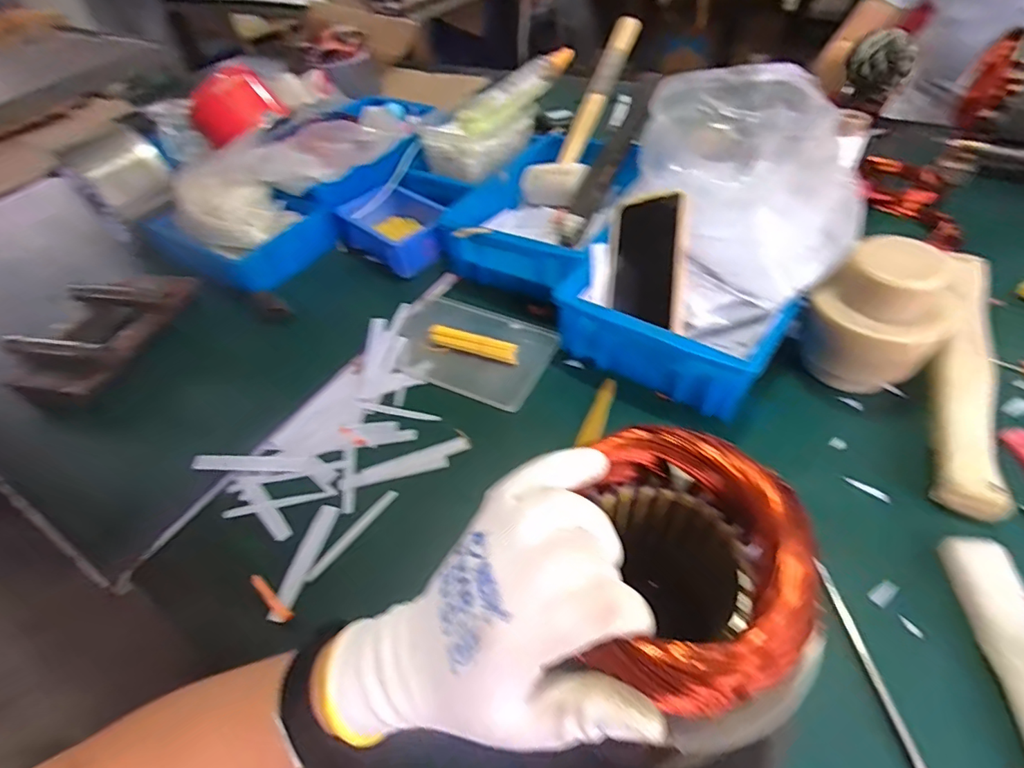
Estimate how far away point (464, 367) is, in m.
0.569
